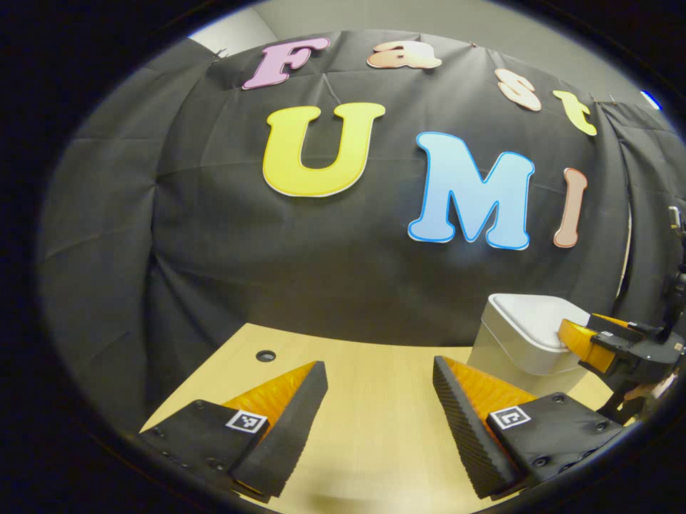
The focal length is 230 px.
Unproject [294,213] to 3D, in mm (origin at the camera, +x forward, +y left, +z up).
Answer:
(599, 132, 131)

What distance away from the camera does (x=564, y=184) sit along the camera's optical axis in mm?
430

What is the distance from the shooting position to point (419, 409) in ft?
1.243

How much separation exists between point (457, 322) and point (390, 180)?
19.40 inches

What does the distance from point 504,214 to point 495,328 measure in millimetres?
377

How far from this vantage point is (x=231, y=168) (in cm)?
60.6

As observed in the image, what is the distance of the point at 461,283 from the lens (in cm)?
55.7

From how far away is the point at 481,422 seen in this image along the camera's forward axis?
57 millimetres

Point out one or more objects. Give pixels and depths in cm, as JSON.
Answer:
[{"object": "black cloth wall", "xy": [319, 264], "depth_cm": 61.5}, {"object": "wooden desktop", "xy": [377, 371], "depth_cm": 53.3}, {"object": "white garbage bin", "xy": [519, 346], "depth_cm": 22.1}]

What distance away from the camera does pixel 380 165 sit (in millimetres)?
543

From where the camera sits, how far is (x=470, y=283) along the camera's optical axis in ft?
1.813

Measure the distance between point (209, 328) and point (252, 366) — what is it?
1.151 ft

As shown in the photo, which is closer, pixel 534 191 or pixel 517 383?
pixel 517 383

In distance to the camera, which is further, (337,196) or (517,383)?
(337,196)

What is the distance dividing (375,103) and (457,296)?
26.55 inches

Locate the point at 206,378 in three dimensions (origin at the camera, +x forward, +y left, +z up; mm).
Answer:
(430, 364, -337)

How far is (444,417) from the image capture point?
34.1cm
